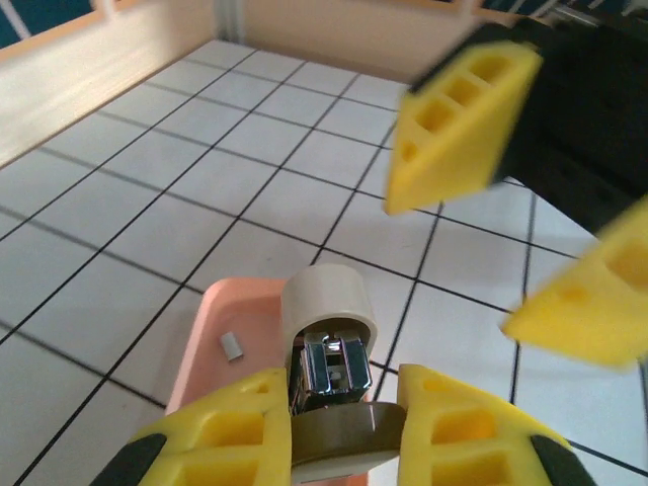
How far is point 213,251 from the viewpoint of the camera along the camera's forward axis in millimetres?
405

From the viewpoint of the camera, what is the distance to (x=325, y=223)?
0.438 m

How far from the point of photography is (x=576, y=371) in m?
0.333

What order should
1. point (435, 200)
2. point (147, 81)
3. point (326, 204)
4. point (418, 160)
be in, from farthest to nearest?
point (147, 81)
point (326, 204)
point (435, 200)
point (418, 160)

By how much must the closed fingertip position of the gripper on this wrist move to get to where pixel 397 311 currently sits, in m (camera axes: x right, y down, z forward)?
(0.067, 0.026, 0.272)

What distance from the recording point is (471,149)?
0.133 meters

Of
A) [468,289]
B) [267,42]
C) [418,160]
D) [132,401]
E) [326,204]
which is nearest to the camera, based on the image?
[418,160]

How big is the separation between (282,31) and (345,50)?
5.11 inches

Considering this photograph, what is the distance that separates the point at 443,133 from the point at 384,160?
16.14 inches

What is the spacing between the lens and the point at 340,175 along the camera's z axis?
0.496 m

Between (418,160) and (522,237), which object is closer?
(418,160)

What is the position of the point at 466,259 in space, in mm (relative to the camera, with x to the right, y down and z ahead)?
(148, 15, 411)

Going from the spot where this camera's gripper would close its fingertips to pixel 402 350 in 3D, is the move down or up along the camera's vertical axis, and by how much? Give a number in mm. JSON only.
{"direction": "down", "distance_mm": 56}

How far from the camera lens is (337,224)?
0.438m

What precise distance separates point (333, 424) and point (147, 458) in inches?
1.17

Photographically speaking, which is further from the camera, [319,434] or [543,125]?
[543,125]

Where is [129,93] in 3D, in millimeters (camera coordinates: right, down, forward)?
(-296, -233, 610)

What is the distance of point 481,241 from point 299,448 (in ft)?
1.345

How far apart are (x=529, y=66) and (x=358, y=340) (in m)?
0.096

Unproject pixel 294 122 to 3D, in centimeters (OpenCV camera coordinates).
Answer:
(-4.0, -17.7, 57.4)

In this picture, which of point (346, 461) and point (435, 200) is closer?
point (346, 461)

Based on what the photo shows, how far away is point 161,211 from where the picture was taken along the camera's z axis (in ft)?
1.449

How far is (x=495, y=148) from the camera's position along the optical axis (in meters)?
0.144

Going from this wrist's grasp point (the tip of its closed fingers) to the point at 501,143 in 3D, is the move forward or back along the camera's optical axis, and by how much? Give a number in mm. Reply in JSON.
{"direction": "forward", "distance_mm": 50}

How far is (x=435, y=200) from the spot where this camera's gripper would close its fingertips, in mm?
81

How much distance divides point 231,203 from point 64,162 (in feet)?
0.743

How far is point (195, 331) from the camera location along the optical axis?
0.303m
